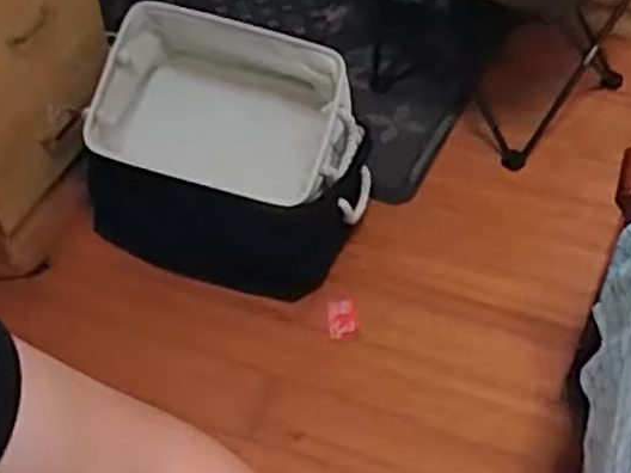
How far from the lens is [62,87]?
148.9cm

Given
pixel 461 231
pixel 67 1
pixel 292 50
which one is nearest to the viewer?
pixel 67 1

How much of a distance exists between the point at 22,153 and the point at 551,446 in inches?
41.32

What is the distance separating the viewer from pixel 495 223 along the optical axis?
1.668m

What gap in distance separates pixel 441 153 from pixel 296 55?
41.3 cm

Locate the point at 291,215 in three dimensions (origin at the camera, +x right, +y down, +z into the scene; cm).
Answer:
(-4.0, -3.4, 140.3)

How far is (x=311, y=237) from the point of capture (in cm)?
141.0

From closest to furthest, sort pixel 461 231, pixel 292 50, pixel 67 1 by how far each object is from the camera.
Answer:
pixel 67 1, pixel 292 50, pixel 461 231

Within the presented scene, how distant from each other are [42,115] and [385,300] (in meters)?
0.704

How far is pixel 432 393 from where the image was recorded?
1372 mm

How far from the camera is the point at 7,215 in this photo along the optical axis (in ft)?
5.266

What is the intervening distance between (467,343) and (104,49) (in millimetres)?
797

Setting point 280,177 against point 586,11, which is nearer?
point 280,177

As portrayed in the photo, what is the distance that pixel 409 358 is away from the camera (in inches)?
55.84

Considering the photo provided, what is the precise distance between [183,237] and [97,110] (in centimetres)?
26.0

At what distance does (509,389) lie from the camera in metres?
1.362

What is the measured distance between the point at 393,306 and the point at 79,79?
2.240 ft

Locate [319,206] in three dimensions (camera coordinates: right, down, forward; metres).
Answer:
(0.007, -0.051, 1.425)

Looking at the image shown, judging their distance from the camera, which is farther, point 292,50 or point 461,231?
point 461,231

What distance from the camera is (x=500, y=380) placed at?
138.4cm

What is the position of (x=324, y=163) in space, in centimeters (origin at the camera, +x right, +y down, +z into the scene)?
(1.5, -12.7, 147.3)

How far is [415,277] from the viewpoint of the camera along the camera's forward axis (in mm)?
1584

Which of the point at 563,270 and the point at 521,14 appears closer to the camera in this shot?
the point at 563,270
